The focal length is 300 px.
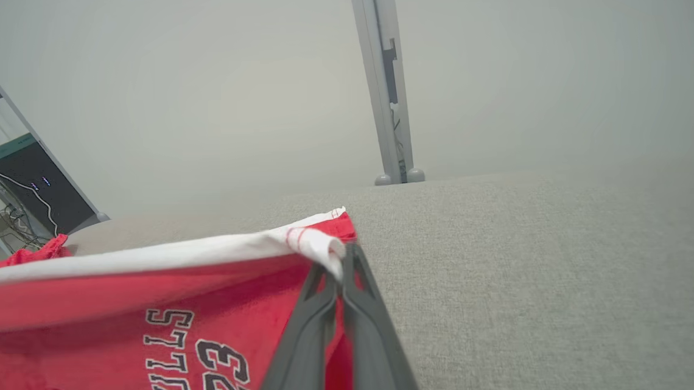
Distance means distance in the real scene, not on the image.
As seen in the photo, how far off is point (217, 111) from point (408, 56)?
43.9 cm

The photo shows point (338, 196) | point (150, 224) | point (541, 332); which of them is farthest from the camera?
point (150, 224)

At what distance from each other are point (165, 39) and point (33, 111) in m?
0.54

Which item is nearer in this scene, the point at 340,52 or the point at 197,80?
the point at 340,52

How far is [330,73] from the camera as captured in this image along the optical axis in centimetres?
62.1

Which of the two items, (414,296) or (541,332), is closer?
(541,332)

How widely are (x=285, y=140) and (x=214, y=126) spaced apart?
0.18 m

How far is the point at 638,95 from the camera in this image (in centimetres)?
53.2

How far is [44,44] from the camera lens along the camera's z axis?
697 mm

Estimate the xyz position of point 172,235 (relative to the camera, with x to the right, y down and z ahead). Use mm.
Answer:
(-252, 57, 418)

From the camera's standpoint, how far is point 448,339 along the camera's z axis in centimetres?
19.1

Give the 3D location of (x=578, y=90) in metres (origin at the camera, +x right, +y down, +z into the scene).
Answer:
(0.409, -0.184, 0.553)

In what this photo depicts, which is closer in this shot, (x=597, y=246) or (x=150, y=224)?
(x=597, y=246)

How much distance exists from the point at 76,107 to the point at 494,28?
996mm

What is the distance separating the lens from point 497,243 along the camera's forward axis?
26.0cm

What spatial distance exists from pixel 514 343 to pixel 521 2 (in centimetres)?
54.9

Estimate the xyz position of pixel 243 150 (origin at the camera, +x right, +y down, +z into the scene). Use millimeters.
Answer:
(-257, -110, 748)

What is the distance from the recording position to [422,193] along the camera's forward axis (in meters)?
0.37

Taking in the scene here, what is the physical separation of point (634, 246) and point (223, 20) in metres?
0.71

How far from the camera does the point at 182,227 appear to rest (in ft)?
1.43

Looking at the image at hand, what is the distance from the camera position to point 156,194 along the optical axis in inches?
34.80

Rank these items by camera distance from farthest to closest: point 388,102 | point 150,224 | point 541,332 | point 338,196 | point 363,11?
point 388,102
point 363,11
point 150,224
point 338,196
point 541,332

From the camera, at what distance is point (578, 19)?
0.50 meters
